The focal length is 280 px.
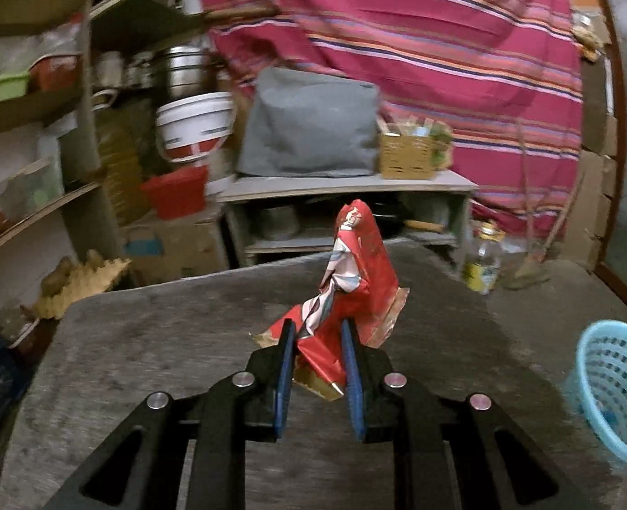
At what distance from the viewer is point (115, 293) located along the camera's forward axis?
0.436 m

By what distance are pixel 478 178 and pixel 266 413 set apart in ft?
4.421

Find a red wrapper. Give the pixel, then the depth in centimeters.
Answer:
[354,287], 11.8 centimeters

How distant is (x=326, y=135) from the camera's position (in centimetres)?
78.0

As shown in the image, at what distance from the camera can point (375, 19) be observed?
805 mm

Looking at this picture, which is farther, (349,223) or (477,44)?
(477,44)

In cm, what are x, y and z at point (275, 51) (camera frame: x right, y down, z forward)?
(-15.0, -78.5, 87.4)

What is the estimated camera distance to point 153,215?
2.712ft

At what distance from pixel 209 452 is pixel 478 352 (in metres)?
0.320

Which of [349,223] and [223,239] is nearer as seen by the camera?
[349,223]

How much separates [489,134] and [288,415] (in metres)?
1.319

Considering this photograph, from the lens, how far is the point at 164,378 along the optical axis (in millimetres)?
287

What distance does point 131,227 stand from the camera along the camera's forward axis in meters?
0.735

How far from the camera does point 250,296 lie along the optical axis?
0.420 m

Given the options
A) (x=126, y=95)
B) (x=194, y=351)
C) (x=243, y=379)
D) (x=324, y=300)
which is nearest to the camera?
(x=243, y=379)

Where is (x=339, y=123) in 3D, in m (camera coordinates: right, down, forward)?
(0.074, -0.384, 0.758)

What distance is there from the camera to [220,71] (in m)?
0.891

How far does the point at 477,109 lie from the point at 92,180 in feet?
4.767
